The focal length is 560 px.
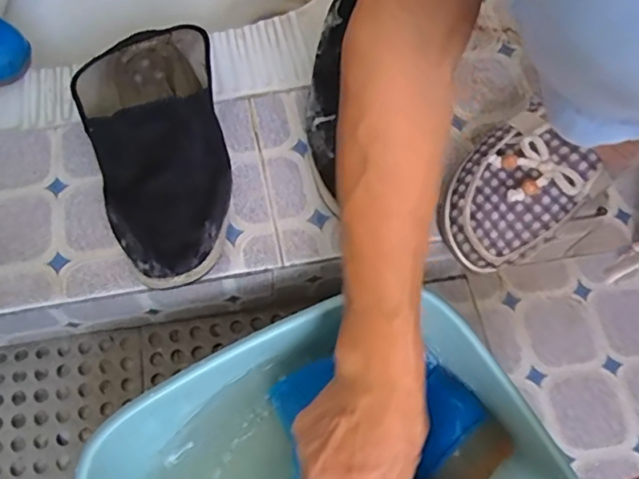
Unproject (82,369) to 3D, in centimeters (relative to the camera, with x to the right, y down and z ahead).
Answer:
(-22.7, 12.4, 51.4)

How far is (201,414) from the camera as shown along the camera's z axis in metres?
0.454

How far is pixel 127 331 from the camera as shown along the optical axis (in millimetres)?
537

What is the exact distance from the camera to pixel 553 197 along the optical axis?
0.462m

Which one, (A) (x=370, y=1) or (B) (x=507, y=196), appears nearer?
(A) (x=370, y=1)

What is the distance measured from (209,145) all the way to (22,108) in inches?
9.05

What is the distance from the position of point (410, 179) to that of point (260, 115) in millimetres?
224

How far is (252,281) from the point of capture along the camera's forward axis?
487mm

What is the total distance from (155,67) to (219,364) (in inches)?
12.14

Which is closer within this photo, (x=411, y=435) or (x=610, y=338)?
(x=411, y=435)

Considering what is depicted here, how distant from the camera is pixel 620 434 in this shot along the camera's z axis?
0.547 metres

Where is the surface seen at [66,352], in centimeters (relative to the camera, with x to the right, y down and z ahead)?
(-24.6, 11.0, 52.3)

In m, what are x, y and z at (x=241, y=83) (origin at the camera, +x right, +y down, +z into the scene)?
(-0.080, -0.159, 0.559)

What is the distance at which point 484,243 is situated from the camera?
46.6 cm

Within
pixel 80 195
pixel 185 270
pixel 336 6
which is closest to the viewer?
pixel 185 270

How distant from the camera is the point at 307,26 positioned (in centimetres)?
58.6

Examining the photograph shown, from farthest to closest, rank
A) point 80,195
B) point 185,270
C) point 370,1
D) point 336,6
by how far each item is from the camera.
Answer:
point 336,6, point 80,195, point 185,270, point 370,1

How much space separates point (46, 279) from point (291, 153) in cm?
24.4

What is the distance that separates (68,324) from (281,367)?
0.682ft

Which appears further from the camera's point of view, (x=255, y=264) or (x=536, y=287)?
(x=536, y=287)

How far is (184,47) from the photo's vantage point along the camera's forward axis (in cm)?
52.4

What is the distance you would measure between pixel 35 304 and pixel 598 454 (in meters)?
0.510

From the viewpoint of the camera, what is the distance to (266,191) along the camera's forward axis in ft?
1.630
